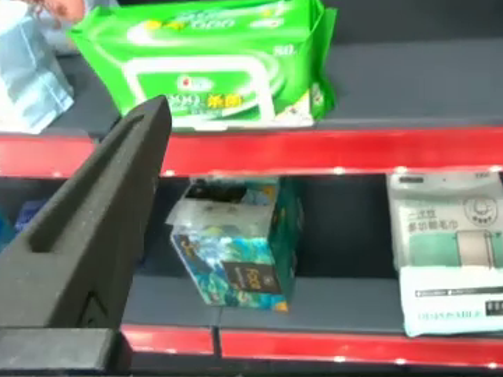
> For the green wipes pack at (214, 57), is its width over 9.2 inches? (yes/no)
no
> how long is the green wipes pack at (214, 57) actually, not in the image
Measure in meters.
0.185 meters
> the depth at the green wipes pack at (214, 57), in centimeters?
34.5 centimeters
